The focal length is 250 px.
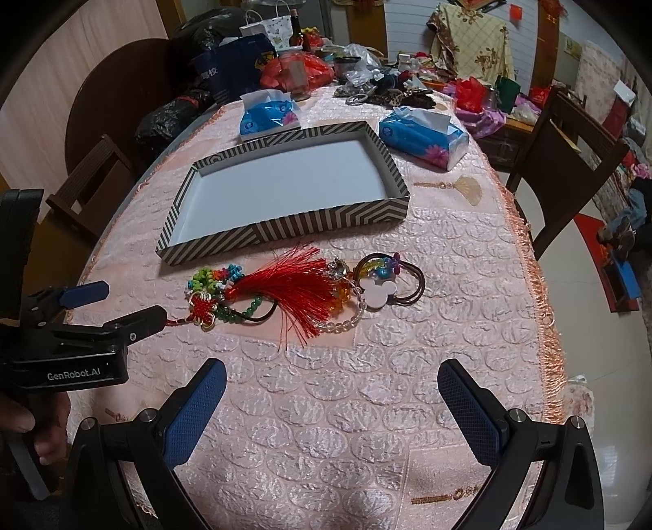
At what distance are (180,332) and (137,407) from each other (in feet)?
0.377

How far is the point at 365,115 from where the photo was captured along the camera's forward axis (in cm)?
46.3

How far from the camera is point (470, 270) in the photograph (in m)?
0.247

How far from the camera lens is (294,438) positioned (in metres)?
0.189

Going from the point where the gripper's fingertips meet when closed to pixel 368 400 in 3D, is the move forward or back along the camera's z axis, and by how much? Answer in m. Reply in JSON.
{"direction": "forward", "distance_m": 0.069}

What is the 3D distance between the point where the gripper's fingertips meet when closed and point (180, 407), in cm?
7.9

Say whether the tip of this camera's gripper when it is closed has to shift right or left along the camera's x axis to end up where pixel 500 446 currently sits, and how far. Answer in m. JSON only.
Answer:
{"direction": "right", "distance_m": 0.053}

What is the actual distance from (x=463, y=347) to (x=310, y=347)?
14.5 cm

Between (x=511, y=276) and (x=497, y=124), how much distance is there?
167.7cm

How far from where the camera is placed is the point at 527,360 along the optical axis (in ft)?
0.612

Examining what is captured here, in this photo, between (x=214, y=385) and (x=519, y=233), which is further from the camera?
(x=519, y=233)

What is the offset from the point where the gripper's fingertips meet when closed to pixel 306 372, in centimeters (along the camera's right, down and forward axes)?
(-2.1, 3.9, 9.0)

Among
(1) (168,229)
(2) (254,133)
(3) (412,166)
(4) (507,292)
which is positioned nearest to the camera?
(4) (507,292)

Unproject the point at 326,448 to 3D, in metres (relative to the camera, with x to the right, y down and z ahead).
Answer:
(-0.001, 0.134, 0.181)

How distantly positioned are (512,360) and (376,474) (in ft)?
0.542

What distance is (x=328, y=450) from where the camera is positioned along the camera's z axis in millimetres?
180

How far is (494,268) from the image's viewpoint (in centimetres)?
24.3

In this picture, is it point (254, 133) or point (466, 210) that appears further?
point (254, 133)

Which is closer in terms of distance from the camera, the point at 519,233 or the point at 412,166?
the point at 519,233

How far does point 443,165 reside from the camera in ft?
1.071

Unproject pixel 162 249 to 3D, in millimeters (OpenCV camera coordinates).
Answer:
(-216, -52, 275)

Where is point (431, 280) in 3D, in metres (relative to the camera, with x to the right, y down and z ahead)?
(0.107, -0.009, 0.246)

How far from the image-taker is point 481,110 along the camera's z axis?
44.41 inches

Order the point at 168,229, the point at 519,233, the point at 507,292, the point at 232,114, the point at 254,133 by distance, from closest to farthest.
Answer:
the point at 507,292, the point at 519,233, the point at 168,229, the point at 254,133, the point at 232,114

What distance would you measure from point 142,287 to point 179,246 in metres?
0.104

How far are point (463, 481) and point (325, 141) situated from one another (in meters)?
0.511

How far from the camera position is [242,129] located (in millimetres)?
440
